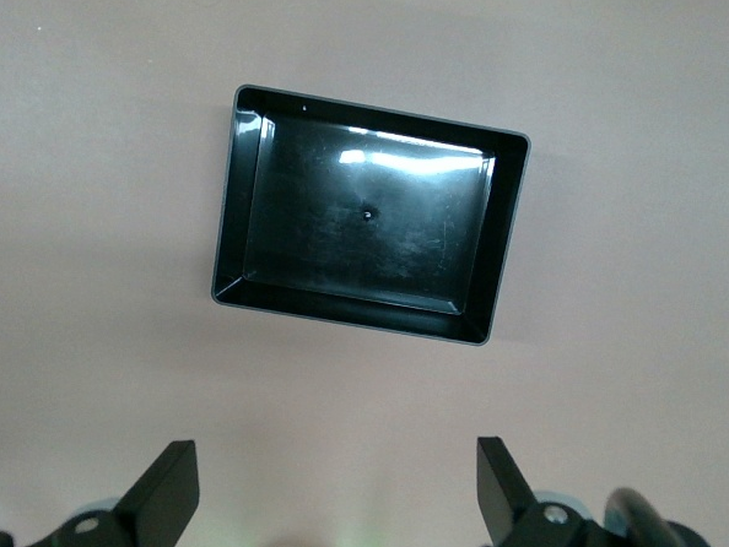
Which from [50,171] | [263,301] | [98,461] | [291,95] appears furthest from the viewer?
[98,461]

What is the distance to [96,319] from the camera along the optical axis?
0.649 metres

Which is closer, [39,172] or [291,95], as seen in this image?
[291,95]

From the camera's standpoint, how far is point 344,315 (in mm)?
572

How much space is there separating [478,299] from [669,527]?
1.693ft

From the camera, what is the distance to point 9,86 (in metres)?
0.600

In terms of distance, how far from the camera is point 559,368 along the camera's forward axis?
0.653m

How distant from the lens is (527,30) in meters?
0.583

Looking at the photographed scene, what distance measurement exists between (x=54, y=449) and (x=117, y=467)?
92 mm

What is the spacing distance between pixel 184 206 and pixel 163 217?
0.105 feet

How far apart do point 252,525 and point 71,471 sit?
0.272 meters

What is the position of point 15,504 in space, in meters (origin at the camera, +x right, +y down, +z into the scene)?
(-0.511, 0.339, 0.695)

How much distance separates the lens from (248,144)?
22.59 inches

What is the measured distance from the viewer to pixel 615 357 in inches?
25.53

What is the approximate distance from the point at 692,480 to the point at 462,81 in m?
0.651

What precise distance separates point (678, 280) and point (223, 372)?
24.83 inches

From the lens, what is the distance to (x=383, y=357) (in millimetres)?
654

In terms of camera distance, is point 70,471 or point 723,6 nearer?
point 723,6

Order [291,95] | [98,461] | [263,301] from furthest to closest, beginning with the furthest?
[98,461] > [263,301] > [291,95]

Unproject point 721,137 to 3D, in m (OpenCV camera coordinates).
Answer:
(0.458, -0.174, 0.600)

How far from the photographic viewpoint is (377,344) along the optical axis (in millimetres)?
652

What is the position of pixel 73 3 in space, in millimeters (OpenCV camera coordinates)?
(-360, -334, 584)

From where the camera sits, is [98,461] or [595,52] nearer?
[595,52]
